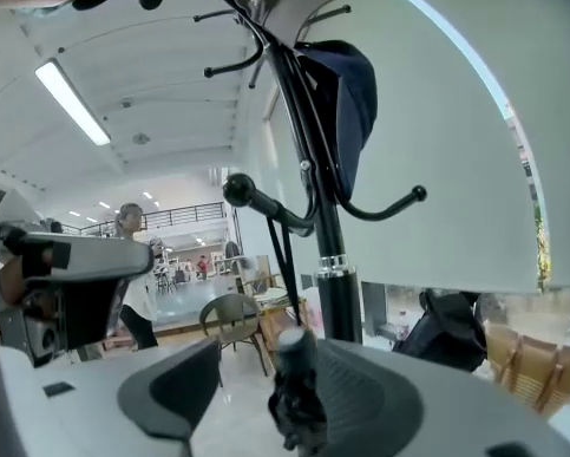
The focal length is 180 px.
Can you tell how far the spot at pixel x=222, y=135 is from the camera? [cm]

The spot at pixel x=222, y=135 sits about 254.5 cm away.

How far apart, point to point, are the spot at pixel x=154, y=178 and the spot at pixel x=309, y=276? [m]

The distance is about 2.907 m.

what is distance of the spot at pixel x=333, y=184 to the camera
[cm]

That's 21.1 cm.

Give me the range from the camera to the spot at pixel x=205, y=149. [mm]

Depth: 2727 mm.

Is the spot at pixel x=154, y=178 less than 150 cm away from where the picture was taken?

Nope

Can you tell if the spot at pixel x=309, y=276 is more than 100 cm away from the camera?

Yep

